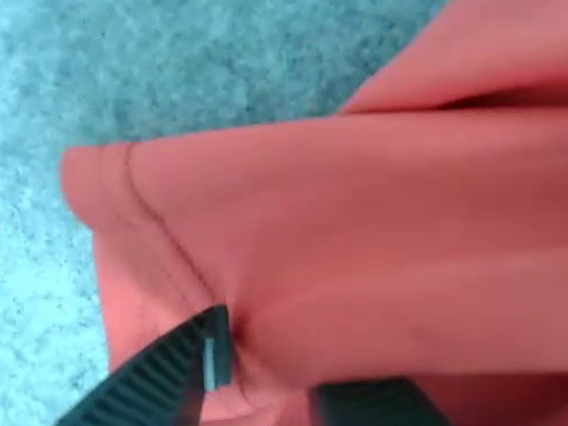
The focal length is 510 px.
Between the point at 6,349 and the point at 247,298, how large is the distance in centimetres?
7.7

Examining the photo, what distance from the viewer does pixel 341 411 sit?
0.090 meters

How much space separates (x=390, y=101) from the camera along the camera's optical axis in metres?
0.106

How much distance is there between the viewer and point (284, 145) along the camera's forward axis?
0.107m

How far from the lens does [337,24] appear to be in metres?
0.115

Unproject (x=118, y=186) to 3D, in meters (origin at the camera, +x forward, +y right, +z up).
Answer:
(0.118, -0.039, 0.006)

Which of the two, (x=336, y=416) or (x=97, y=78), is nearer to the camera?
(x=336, y=416)

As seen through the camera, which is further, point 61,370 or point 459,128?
point 61,370

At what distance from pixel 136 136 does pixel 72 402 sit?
0.083 metres

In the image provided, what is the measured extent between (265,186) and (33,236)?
0.221 ft

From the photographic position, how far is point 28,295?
0.455 ft

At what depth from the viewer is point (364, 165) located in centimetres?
10.8

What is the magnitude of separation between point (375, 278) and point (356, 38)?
0.174ft

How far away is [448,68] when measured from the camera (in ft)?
0.334

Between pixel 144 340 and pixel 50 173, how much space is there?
1.95 inches

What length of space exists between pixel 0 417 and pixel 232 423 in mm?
75

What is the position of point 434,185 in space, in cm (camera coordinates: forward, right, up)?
(10.8, 3.1, 0.6)

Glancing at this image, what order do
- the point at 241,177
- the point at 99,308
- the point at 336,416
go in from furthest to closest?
the point at 99,308 → the point at 241,177 → the point at 336,416

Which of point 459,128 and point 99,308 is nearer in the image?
point 459,128

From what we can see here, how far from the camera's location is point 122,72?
12.1 cm

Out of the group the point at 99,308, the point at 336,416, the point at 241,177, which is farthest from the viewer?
the point at 99,308

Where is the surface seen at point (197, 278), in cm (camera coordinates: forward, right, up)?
(12.5, -2.1, -1.6)

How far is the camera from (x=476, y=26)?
0.101 m
